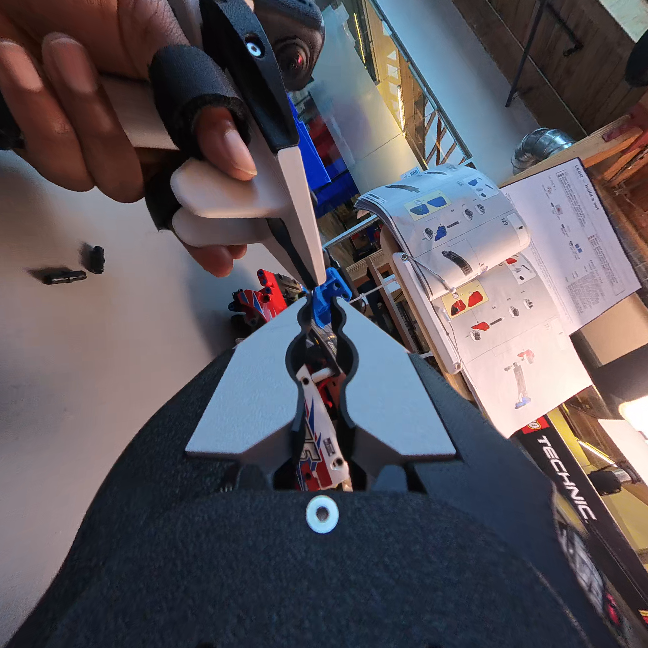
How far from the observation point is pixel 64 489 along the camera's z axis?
0.101m

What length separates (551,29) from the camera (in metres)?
2.987

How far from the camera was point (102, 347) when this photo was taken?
5.30 inches

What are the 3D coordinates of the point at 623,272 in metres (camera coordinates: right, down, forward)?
(0.580, -0.099, 0.525)

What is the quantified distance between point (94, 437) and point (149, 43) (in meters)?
0.158

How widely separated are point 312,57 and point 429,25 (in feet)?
19.015

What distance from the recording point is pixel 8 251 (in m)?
0.118

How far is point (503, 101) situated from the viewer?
3533 millimetres

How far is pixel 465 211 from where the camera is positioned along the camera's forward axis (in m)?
0.436

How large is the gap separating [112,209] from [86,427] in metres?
0.139

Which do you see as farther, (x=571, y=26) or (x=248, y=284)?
(x=571, y=26)

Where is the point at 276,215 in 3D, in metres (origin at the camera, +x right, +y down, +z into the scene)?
(-0.023, -0.053, 0.133)

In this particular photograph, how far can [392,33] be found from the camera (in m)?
4.148

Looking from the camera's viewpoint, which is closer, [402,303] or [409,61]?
[402,303]

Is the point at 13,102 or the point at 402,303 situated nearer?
the point at 13,102

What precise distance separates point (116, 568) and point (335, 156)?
561.4 centimetres

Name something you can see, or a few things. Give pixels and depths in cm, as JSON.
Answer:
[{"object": "open instruction booklet", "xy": [469, 280], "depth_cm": 44.4}]

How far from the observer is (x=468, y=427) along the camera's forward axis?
69mm
